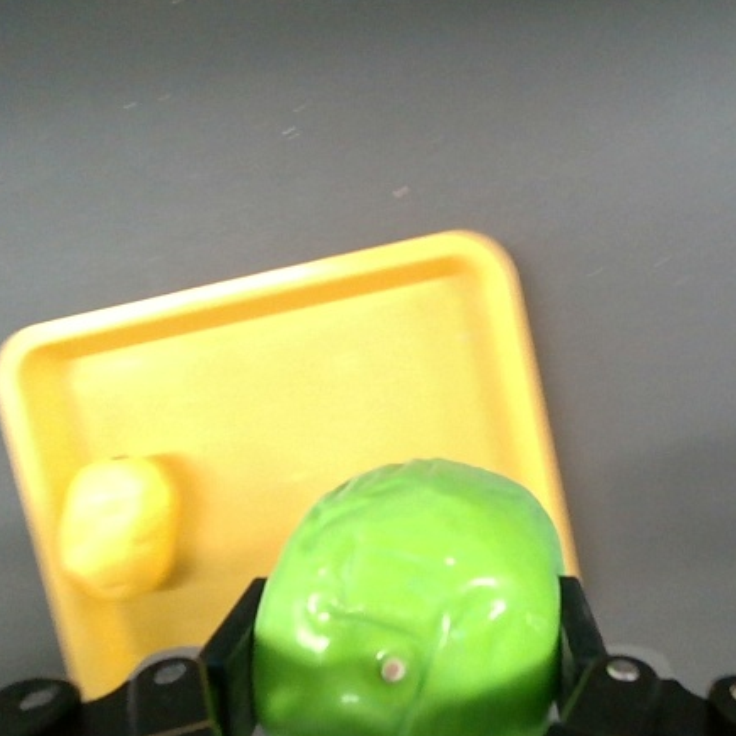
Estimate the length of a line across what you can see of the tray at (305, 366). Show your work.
Real span ≈ 32.7 cm
Edge pixels: (28, 520), (540, 387)
Apparent span = √((540 - 28)² + (520 - 387)²) = 529 px
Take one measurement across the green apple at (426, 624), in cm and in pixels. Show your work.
Real span ≈ 6.0 cm
Edge pixels: (256, 624), (559, 624)
Apparent span = 559 - 256 = 303 px
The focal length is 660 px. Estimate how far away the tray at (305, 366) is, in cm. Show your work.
Depth = focal length · real span / apparent span = 660 · 32.7 / 529 = 40.8 cm
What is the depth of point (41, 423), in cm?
41.4
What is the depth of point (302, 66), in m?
0.409
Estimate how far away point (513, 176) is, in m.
0.409
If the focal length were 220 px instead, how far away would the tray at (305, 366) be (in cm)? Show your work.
Depth = focal length · real span / apparent span = 220 · 32.7 / 529 = 13.6 cm
